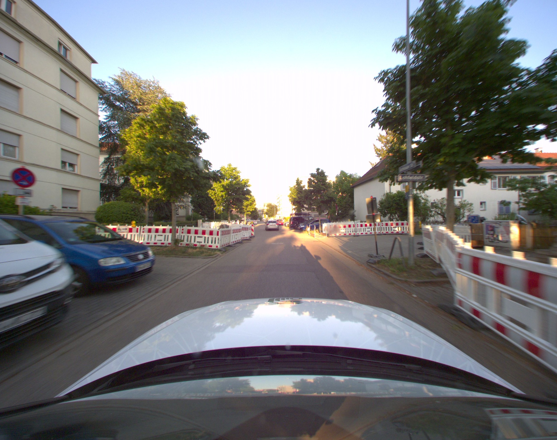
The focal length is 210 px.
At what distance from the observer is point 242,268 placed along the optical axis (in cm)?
674

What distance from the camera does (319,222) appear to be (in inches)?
935

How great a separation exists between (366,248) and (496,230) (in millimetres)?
5401

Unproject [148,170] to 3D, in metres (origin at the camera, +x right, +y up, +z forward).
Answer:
(-5.58, 2.00, 8.69)

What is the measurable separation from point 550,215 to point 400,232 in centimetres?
1441

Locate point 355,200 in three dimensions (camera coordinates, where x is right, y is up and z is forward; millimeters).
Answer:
(10433, 2636, 29814)

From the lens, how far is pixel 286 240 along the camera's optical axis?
14972 mm

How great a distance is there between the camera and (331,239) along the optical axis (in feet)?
50.6

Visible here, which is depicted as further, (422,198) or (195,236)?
(422,198)

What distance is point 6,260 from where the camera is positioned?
235cm

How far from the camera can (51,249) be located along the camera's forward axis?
3.02 meters

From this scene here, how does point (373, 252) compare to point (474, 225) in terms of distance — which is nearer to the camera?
point (373, 252)

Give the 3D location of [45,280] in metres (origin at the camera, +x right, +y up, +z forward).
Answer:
(-2.97, -0.76, 2.61)

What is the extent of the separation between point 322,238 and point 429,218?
9.83 meters

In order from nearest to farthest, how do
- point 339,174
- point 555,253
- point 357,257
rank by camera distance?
point 555,253
point 357,257
point 339,174

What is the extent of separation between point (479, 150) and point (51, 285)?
9.92 meters

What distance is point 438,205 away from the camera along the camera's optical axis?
1866cm

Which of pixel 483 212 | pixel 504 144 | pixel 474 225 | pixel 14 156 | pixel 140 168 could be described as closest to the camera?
pixel 504 144

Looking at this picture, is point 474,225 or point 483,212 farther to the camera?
point 483,212

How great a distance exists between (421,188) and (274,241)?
32.1ft

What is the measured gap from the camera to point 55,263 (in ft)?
9.22

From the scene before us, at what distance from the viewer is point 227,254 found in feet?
31.6

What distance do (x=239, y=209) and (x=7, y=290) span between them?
42911 mm
